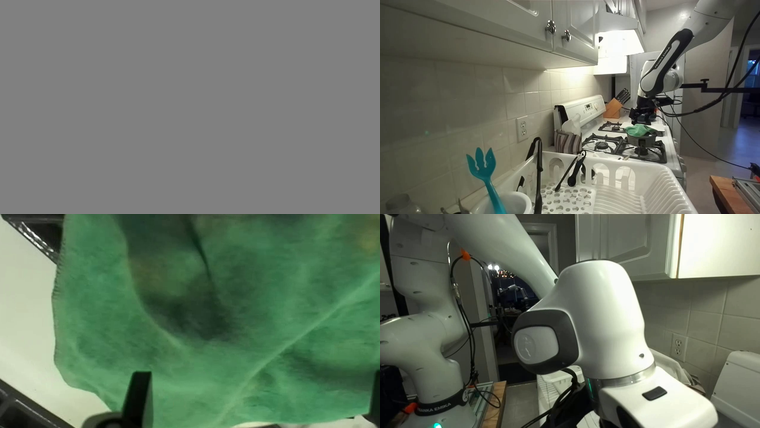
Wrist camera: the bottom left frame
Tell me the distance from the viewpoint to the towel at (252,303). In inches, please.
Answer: 6.4in
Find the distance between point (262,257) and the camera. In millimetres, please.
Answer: 157mm
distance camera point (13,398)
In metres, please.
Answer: 0.392m
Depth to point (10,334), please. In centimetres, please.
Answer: 35.4cm
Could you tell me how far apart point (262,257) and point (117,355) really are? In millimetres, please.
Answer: 73mm
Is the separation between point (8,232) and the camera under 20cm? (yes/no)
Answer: no
